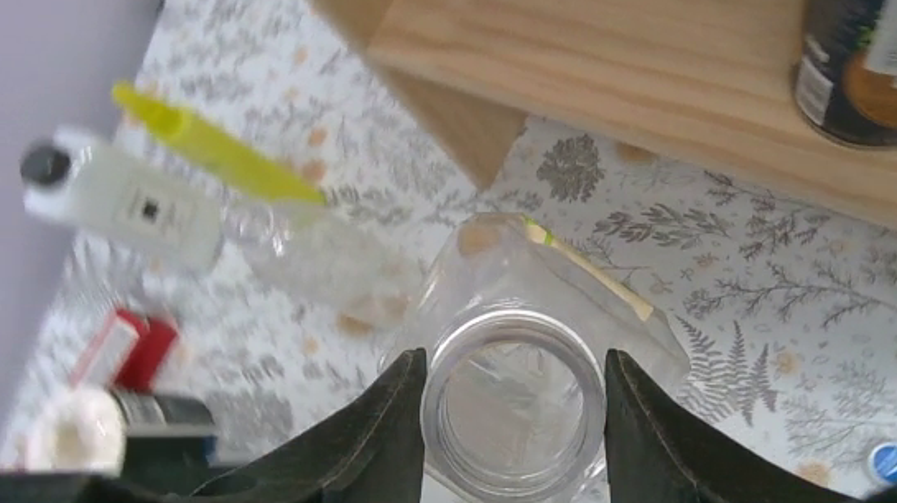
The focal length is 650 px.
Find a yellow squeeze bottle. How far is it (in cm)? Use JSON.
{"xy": [201, 142], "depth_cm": 48.3}
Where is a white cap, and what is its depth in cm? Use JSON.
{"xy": [76, 434], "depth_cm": 50.2}
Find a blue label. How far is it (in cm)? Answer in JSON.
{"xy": [892, 466], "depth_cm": 41.7}
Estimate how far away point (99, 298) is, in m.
0.675
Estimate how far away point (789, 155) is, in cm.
28.9
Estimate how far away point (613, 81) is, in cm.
32.4
